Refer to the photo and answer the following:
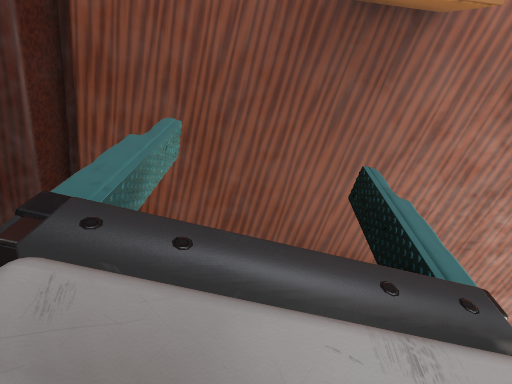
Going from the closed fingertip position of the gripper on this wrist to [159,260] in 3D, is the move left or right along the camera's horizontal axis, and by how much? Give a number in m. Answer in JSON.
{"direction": "left", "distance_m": 0.028}

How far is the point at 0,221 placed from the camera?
1.931 ft

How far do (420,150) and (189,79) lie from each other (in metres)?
0.42

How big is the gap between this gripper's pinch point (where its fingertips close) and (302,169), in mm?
391

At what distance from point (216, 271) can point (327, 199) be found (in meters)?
0.55

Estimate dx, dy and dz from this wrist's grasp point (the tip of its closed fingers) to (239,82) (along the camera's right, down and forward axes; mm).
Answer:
(-36, -164, 316)

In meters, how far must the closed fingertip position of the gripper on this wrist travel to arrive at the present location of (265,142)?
0.37

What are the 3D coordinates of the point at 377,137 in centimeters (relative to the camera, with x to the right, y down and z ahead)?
(21.4, -9.6, 52.8)

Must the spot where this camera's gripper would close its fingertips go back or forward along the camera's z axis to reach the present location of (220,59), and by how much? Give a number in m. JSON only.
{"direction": "forward", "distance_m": 0.301}

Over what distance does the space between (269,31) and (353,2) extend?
0.13 metres

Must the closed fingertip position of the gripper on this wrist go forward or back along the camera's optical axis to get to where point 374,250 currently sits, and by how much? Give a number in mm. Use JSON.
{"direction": "back", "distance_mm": 40}

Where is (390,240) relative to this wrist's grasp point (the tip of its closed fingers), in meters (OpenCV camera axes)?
(0.051, 0.040, -0.052)

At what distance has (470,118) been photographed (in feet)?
1.65

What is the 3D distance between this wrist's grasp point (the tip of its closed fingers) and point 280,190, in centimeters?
40.9

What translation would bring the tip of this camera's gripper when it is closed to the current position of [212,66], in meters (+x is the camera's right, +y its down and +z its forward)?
(-0.079, -0.187, 0.307)

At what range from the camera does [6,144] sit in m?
0.51

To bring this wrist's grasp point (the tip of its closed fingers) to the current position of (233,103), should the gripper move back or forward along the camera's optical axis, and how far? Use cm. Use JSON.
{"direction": "forward", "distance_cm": 33.3}

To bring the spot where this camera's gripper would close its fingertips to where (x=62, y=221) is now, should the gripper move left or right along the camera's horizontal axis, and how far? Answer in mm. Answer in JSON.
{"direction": "left", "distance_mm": 50}

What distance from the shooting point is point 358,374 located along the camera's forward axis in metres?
0.05

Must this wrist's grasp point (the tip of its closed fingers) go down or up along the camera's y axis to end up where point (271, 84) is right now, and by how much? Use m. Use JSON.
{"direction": "up", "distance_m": 0.160}
